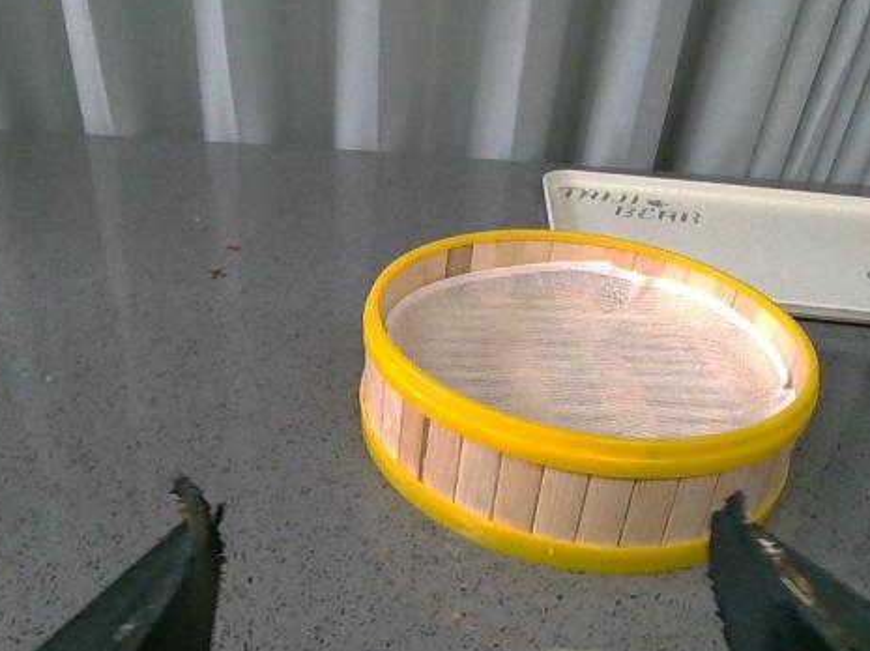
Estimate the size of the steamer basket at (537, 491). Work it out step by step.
True span ≈ 18.5 cm
Edges: (366, 350), (790, 450)
Apparent span = √((790 − 366)² + (450 − 350)²) = 436 px
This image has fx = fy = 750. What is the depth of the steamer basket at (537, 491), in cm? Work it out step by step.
Distance from the camera = focal length × true span ÷ apparent span = 750 × 18.5 ÷ 436 = 31.8 cm
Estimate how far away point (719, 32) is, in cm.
74.8
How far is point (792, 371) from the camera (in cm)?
35.3
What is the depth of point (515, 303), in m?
0.450
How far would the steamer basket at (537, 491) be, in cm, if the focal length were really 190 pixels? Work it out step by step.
Distance from the camera = focal length × true span ÷ apparent span = 190 × 18.5 ÷ 436 = 8.1 cm
